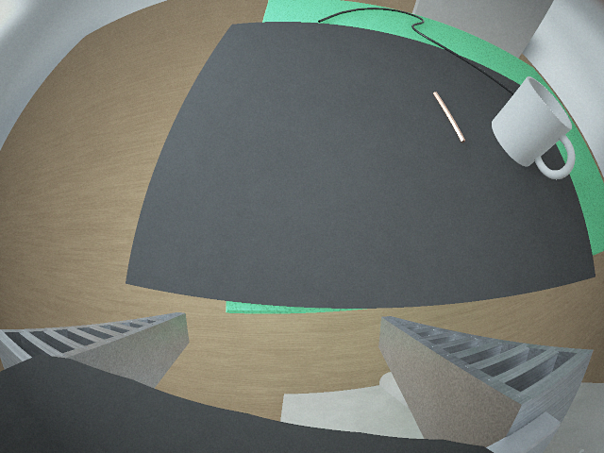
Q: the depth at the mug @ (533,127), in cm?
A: Roughly 14.4 cm
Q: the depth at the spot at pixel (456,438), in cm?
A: Roughly 3.1 cm
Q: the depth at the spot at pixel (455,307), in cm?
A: Roughly 86.8 cm
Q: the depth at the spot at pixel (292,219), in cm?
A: Roughly 15.5 cm
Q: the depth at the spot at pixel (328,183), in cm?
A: Roughly 16.5 cm
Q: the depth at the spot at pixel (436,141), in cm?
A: Roughly 18.6 cm
